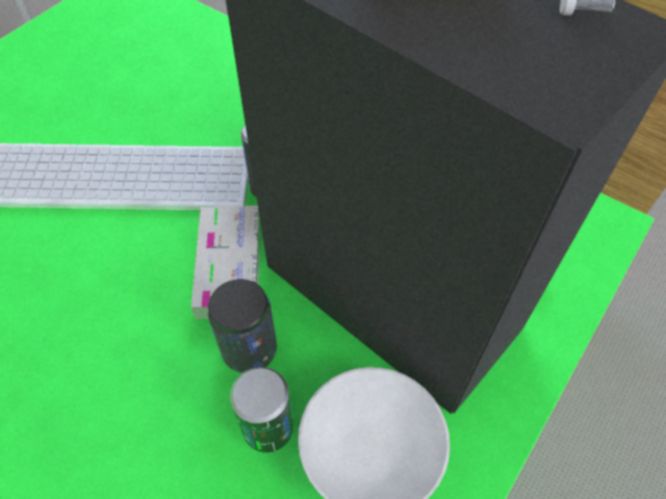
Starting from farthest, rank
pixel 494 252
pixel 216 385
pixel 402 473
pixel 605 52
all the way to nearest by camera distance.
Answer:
pixel 216 385 > pixel 402 473 > pixel 494 252 > pixel 605 52

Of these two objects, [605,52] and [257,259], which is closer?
[605,52]

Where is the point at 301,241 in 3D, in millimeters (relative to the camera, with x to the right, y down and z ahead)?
(-40, -10, 782)

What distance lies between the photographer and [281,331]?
2.847ft

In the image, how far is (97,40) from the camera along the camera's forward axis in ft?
4.044

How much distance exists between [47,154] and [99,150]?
86 mm

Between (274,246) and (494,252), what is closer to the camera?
(494,252)

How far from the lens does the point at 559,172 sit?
41.3 cm

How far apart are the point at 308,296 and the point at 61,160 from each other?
493 mm

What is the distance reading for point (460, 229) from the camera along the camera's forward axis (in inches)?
20.89

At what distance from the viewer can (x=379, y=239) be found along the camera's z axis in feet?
2.099

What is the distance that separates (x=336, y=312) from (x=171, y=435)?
0.879ft

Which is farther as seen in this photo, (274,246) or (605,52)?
(274,246)

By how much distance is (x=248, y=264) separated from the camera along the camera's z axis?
2.919 feet

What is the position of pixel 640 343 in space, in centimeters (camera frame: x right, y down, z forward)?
(81.6, 25.0, 162.9)

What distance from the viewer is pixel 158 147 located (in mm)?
1048

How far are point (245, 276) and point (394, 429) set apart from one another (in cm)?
29.7

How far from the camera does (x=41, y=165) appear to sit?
101.9 cm

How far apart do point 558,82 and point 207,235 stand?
1.990 feet

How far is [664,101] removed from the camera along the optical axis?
117.4 centimetres

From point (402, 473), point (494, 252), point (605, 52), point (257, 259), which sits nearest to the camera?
point (605, 52)

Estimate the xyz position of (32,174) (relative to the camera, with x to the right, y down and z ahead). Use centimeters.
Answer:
(-49.4, -12.4, 100.9)

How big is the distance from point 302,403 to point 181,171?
1.458 ft
